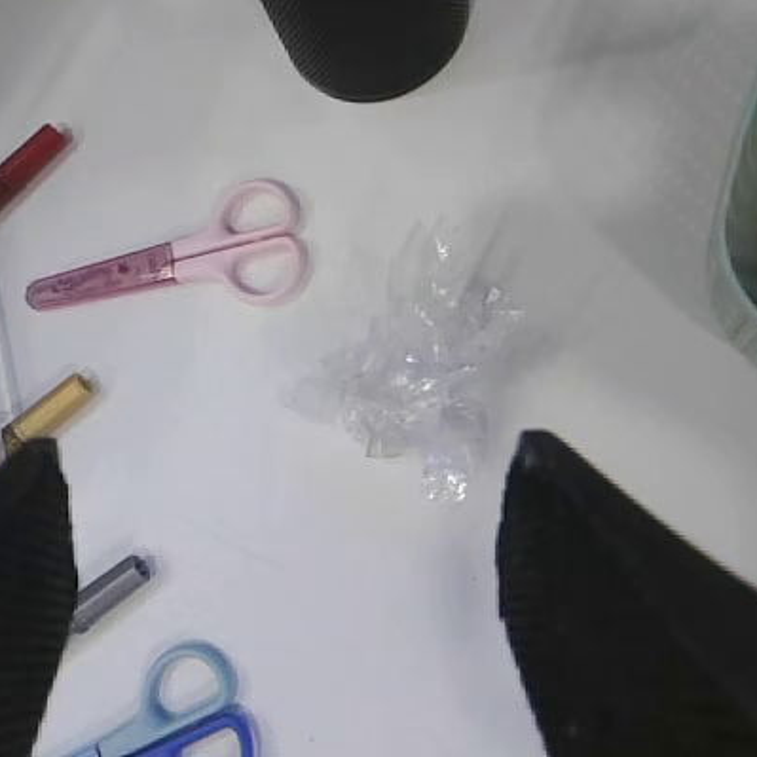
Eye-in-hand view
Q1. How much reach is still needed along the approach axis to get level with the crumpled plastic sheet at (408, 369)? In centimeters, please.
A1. 20.4

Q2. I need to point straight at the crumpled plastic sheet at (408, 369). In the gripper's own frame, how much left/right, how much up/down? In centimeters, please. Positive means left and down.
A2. [-5.3, 10.9]

